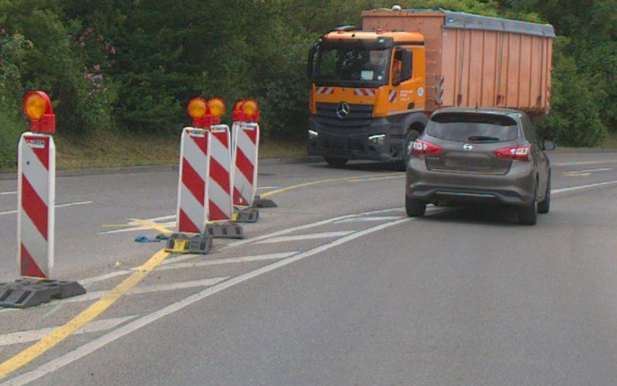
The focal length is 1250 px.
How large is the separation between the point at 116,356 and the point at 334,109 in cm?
2357

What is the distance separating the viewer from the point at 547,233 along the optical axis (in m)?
15.3

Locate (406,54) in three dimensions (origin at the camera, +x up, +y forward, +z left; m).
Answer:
(3.25, 30.80, -2.43)

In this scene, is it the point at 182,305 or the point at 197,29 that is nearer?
the point at 182,305

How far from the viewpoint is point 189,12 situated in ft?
99.4

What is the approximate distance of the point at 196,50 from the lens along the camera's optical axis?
32.3 metres

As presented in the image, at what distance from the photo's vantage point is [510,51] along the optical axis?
34313 millimetres

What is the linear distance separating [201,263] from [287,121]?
80.4 feet

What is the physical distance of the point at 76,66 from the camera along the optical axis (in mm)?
27229

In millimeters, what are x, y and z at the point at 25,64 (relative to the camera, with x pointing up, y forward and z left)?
(2466, 24976, 5752)

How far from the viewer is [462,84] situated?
106ft

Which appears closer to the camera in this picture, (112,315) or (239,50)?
(112,315)

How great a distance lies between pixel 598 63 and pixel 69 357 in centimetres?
4372

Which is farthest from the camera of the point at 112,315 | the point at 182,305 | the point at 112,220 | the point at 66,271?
the point at 112,220

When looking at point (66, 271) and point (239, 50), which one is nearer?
point (66, 271)

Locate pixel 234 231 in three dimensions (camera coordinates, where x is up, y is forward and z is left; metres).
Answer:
(-0.40, 13.80, 0.82)

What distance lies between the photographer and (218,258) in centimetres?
1171

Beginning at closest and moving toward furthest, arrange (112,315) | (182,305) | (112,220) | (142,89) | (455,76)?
(112,315) → (182,305) → (112,220) → (142,89) → (455,76)

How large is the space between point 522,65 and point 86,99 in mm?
13682

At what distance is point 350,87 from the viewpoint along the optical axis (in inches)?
1191

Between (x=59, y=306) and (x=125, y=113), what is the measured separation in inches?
834

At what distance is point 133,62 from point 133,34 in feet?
2.98

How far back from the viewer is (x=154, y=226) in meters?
14.6
